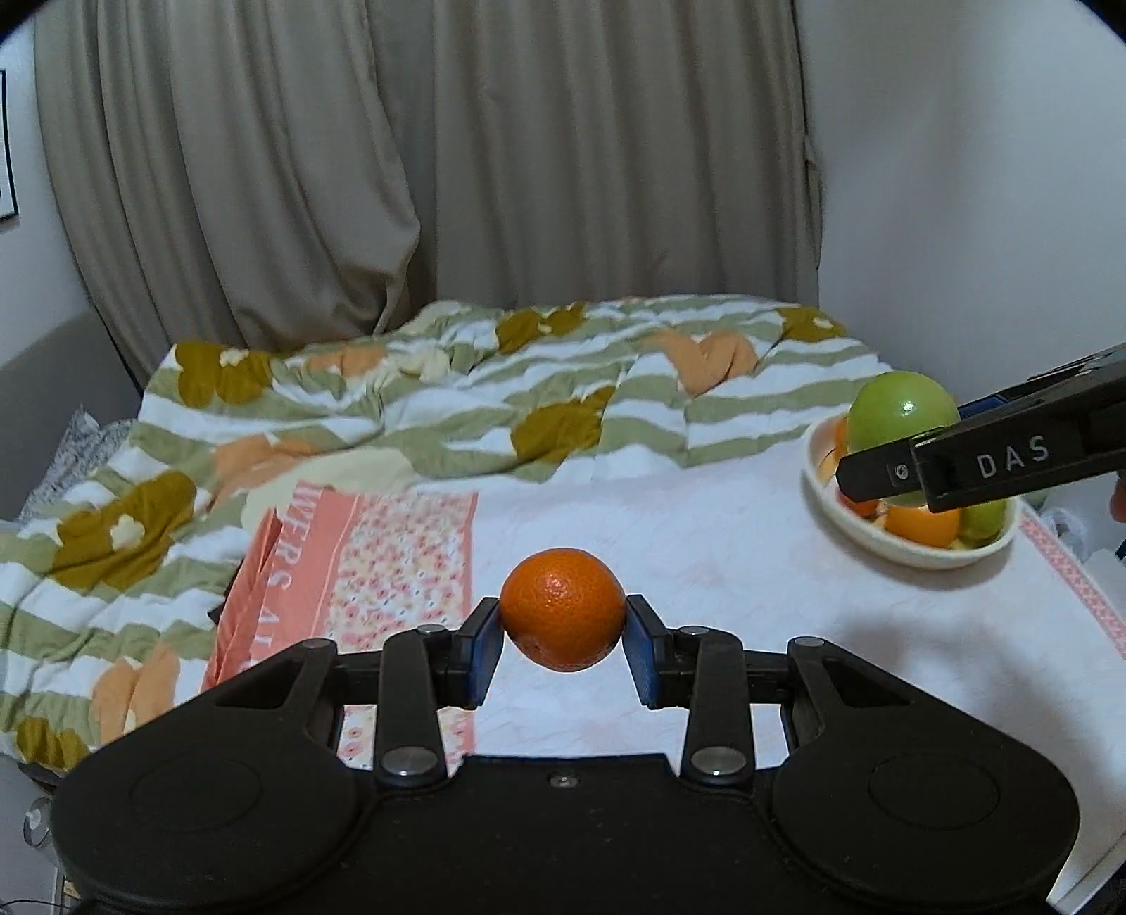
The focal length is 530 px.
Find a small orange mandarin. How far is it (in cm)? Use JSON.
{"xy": [564, 609], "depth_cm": 13.3}
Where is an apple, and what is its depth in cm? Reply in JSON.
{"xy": [901, 409], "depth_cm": 17.2}
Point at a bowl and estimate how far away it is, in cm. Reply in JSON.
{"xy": [915, 553], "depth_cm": 29.0}
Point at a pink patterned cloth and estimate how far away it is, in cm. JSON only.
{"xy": [352, 564], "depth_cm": 38.5}
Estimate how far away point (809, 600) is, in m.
0.312
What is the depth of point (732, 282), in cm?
147.0
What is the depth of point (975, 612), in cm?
27.5
